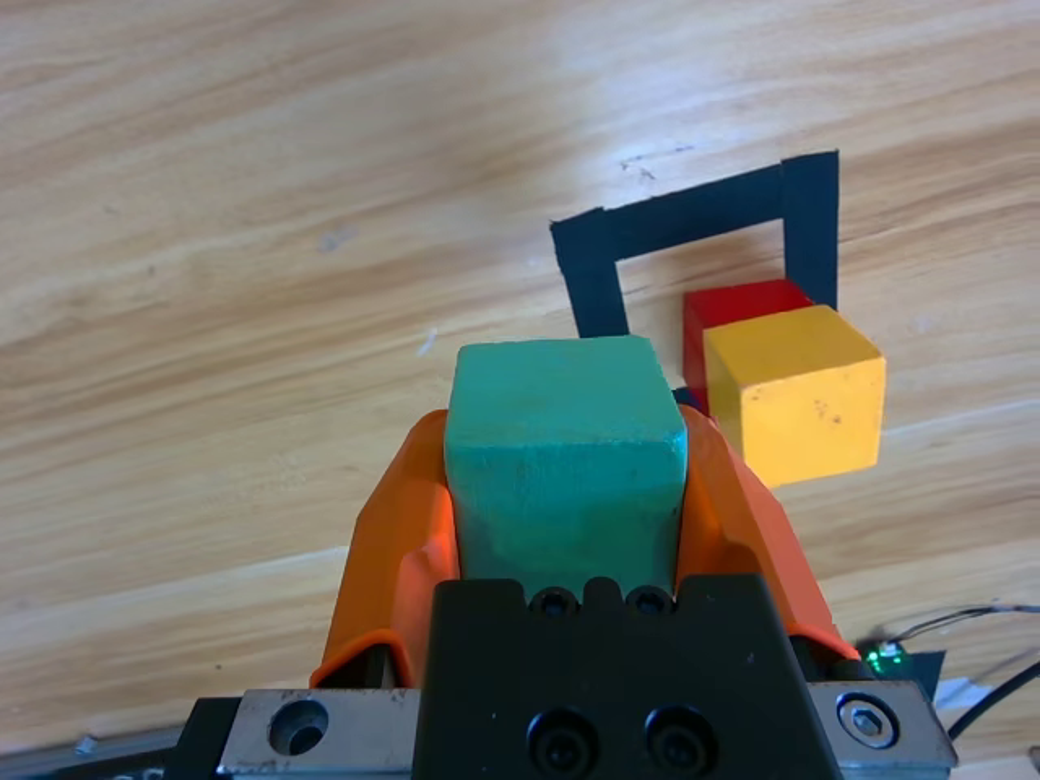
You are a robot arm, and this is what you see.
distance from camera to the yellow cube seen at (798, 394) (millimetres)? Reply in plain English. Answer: Somewhere near 179 mm.
